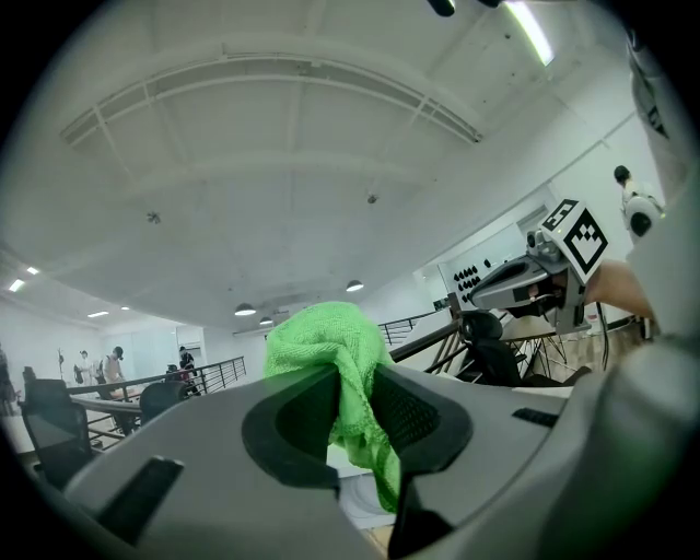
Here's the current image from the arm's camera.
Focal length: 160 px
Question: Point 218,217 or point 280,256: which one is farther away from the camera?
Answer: Point 280,256.

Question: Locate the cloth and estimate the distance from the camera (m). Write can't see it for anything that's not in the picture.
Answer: 340,361, 0.10 m

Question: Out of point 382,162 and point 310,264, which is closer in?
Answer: Point 382,162.

